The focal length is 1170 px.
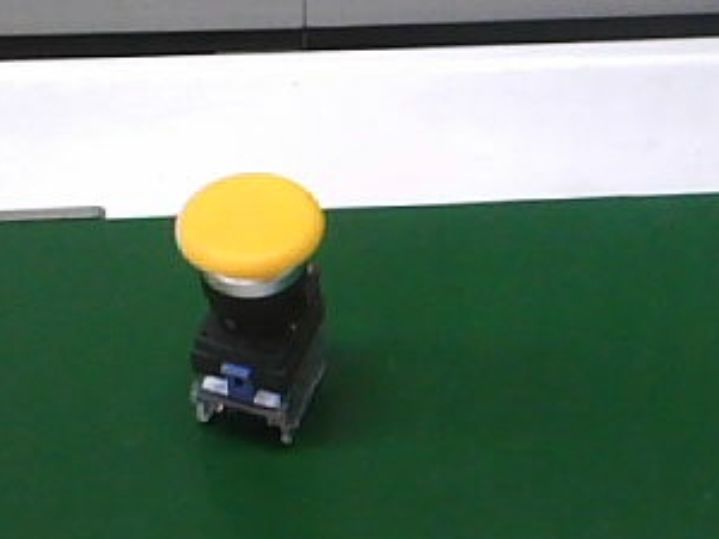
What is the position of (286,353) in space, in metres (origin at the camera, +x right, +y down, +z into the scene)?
(-0.020, 0.023, 0.321)

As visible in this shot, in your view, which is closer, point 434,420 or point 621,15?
point 434,420

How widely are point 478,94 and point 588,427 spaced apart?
0.262 metres

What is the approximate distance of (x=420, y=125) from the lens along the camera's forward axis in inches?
21.88

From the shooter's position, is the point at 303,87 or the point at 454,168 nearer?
the point at 454,168

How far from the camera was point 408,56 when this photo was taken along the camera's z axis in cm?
59.5

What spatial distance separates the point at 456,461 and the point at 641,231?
118 mm

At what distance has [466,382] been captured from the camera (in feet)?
1.177

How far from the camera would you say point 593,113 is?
0.561 meters

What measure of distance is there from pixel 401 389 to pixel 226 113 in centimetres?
24.6

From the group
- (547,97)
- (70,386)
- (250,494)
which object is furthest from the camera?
(547,97)

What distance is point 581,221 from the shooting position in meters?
0.408

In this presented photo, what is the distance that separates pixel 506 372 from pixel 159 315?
0.113m

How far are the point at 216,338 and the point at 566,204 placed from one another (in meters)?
0.151

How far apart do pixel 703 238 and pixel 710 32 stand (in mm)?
244

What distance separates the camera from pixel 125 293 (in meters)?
0.387

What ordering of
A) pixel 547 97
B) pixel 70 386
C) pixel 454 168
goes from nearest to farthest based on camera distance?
pixel 70 386 < pixel 454 168 < pixel 547 97

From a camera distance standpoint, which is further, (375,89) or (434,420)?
(375,89)

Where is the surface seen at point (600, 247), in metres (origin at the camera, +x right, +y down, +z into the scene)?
(0.082, -0.007, 0.400)

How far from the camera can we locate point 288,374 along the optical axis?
32.4 cm

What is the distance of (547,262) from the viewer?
39.4cm

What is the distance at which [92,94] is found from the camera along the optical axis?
0.573m

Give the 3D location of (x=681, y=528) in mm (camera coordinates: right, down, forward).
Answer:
(88, 70, 323)
